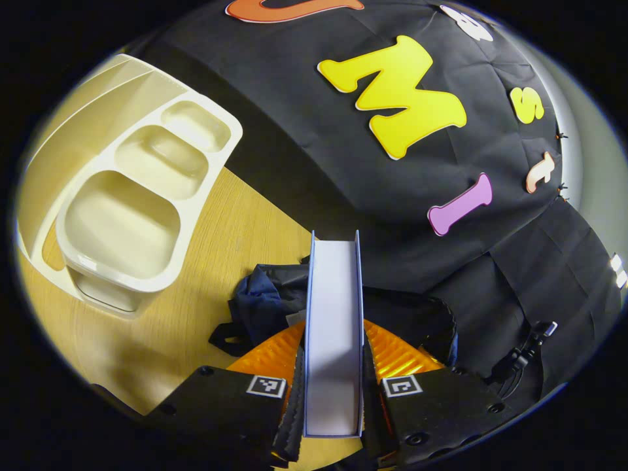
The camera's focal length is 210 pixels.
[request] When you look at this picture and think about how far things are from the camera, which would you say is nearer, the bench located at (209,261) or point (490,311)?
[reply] I'd say the bench located at (209,261).
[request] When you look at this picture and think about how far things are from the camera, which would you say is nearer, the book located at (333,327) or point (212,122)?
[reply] I'd say the book located at (333,327).
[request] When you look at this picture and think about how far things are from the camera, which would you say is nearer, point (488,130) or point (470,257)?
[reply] I'd say point (488,130).
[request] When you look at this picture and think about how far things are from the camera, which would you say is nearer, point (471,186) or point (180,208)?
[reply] I'd say point (180,208).
